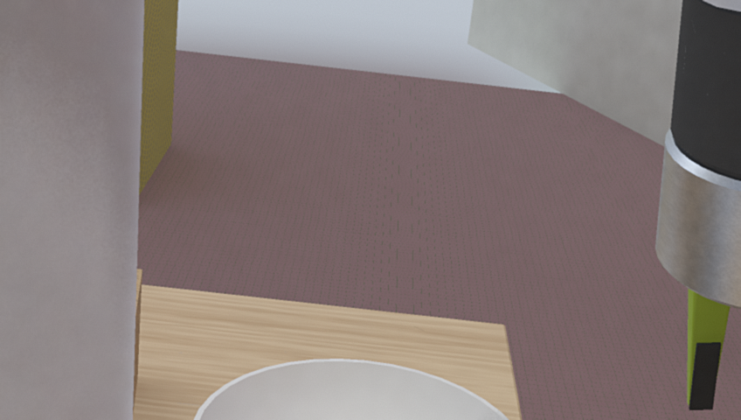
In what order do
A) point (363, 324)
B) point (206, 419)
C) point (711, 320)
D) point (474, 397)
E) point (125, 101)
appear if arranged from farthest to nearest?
point (363, 324) → point (474, 397) → point (206, 419) → point (711, 320) → point (125, 101)

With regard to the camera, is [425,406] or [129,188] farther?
[425,406]

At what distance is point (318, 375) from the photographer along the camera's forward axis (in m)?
0.684

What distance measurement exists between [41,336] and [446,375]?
582mm

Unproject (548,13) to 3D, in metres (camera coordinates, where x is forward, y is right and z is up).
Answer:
(5.233, 0.795, 0.877)

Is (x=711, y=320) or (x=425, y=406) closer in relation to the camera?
(x=711, y=320)

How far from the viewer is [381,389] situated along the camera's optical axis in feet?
2.254

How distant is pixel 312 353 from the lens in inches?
31.33

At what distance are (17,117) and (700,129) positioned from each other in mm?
247

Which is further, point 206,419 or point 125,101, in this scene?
point 206,419

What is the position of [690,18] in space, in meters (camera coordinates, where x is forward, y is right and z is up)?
(0.377, 0.103, 0.061)

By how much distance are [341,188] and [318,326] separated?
2.871 meters

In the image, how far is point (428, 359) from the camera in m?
0.807

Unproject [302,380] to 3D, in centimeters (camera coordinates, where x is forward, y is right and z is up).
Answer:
(68.0, -3.9, -9.9)

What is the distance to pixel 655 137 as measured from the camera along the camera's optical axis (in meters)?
4.594

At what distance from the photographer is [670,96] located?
450.0 centimetres

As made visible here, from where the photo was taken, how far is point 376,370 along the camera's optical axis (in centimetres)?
68.8

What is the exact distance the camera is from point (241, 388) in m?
0.654

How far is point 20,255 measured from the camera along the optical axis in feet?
0.701

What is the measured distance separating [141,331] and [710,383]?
419 mm

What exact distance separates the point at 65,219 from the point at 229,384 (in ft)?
1.441

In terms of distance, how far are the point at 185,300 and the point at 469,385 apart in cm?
21.9

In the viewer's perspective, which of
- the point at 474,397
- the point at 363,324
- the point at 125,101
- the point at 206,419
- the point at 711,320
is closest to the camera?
the point at 125,101
